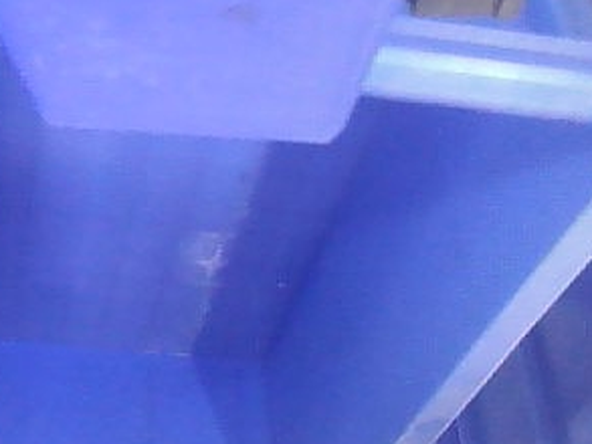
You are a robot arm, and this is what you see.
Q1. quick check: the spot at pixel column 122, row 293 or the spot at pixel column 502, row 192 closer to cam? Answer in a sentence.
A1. Out of the spot at pixel column 122, row 293 and the spot at pixel column 502, row 192, closest to the camera is the spot at pixel column 502, row 192.

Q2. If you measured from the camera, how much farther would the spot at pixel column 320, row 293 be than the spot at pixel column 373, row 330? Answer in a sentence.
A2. The spot at pixel column 320, row 293 is more remote from the camera than the spot at pixel column 373, row 330 by 87 millimeters.

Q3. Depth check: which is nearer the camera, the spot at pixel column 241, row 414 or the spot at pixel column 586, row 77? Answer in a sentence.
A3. Looking at the spot at pixel column 241, row 414 and the spot at pixel column 586, row 77, what sits nearer the lens is the spot at pixel column 586, row 77.

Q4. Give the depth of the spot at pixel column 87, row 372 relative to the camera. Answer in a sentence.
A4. The z-distance from the camera to the spot at pixel column 87, row 372 is 709 millimeters.

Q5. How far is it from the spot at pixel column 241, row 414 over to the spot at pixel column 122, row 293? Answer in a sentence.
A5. Measured point to point, the spot at pixel column 241, row 414 and the spot at pixel column 122, row 293 are 133 millimeters apart.

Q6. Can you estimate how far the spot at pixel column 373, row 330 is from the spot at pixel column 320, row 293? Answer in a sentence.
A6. The real-world distance between the spot at pixel column 320, row 293 and the spot at pixel column 373, row 330 is approximately 92 millimeters.

